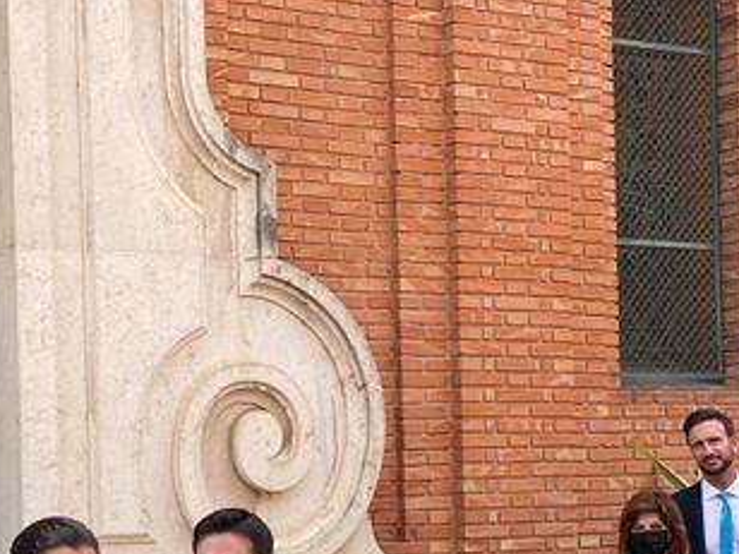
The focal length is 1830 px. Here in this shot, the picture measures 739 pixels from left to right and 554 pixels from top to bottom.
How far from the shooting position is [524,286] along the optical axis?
31.5ft

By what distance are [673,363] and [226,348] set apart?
3.76 meters

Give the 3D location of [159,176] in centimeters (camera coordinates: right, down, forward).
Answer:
(-89, -43, 772)

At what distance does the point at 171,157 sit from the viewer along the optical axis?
777 cm

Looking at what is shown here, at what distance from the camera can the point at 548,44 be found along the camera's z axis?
983cm

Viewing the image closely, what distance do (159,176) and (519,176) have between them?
2.50 metres

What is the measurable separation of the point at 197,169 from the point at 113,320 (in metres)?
0.80

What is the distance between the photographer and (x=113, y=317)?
7500mm

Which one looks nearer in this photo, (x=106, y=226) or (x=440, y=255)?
(x=106, y=226)

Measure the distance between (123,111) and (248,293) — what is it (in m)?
0.96

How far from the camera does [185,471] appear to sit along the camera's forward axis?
300 inches

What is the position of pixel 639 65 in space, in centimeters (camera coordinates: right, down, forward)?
(153, -121, 1088)

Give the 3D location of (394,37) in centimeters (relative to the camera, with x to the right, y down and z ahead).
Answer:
(12, -118, 919)

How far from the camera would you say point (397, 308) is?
911 cm

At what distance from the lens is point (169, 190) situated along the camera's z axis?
25.4 ft

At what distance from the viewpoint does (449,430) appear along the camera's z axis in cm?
931

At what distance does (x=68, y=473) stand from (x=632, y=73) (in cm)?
486

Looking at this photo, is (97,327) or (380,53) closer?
(97,327)

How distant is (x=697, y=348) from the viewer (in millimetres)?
10931

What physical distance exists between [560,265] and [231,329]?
2.46m

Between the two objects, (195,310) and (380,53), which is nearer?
(195,310)
